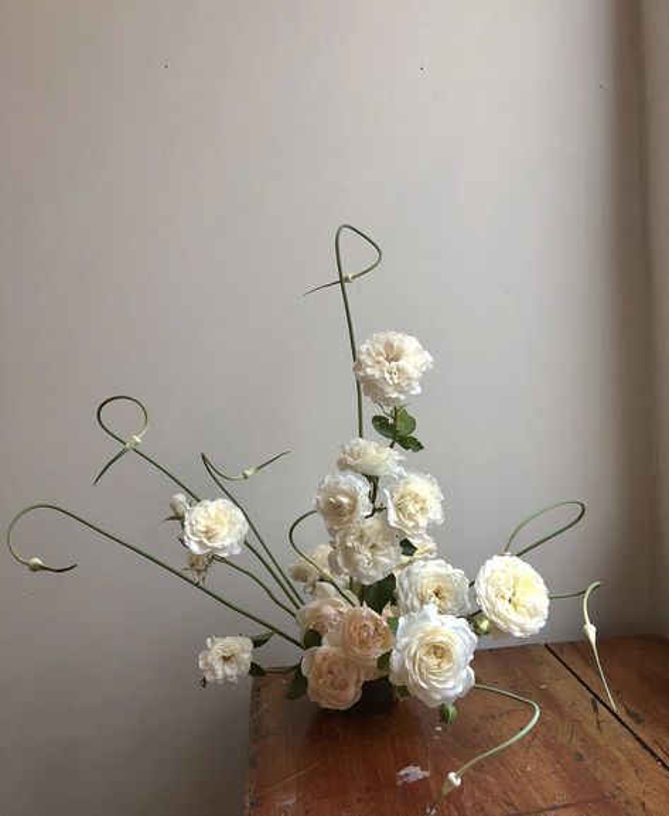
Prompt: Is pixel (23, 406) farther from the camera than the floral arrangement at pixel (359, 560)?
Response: Yes.

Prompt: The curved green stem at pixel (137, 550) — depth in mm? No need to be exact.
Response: 1024 millimetres.

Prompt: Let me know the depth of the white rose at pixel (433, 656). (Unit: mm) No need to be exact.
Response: 924 millimetres.

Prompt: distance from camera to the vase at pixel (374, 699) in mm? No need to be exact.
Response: 1056 millimetres.

